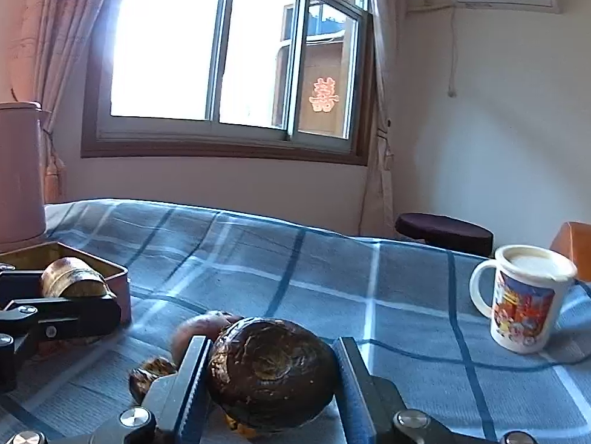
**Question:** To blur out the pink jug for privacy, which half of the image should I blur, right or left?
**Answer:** left

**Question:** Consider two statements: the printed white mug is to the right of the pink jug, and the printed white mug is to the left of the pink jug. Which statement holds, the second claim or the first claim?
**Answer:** the first claim

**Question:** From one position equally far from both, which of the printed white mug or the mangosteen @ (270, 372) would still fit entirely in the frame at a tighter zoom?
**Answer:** the mangosteen

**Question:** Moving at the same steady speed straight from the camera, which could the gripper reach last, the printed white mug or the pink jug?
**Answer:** the pink jug

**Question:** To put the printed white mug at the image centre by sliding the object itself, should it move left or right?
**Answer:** left

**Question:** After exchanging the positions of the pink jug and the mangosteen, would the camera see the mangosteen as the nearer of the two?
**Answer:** no

